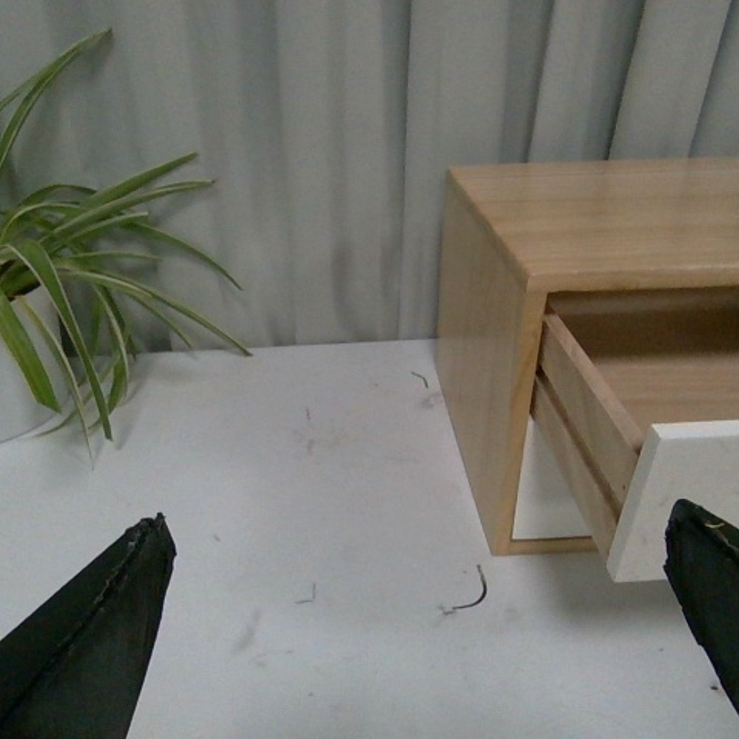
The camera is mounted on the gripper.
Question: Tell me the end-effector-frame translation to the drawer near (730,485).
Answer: 13.9 centimeters right, 8.3 centimeters down, 10.4 centimeters forward

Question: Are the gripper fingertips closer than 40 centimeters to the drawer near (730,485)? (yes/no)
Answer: Yes

